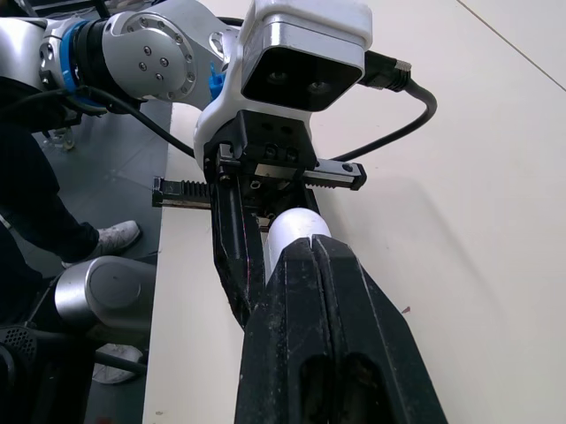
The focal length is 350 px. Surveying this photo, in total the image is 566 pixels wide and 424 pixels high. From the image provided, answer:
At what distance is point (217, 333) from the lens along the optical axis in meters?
0.225

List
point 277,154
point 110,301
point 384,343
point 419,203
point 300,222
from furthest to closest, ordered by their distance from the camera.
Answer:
point 110,301 > point 419,203 > point 277,154 > point 300,222 > point 384,343

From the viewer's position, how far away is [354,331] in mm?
60

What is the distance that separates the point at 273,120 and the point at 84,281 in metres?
0.292

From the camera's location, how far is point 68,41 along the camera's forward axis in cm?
22.2

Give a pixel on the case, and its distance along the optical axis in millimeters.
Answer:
[296,228], 110 millimeters

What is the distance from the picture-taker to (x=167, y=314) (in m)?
0.236

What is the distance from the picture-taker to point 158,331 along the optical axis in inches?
9.05

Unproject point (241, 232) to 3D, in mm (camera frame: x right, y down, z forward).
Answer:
(-16, 8, 138)

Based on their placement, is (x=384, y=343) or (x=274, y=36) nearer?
(x=384, y=343)

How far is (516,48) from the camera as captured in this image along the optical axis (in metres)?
0.389

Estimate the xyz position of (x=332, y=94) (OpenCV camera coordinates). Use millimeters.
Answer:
(20, -49, 140)

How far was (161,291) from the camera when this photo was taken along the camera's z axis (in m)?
0.248

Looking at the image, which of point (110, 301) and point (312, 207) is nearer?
point (312, 207)

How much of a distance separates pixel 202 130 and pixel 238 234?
6.4cm

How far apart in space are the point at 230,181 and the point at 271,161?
0.020 metres

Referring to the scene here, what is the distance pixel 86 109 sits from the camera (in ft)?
0.819

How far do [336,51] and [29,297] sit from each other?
18.43 inches
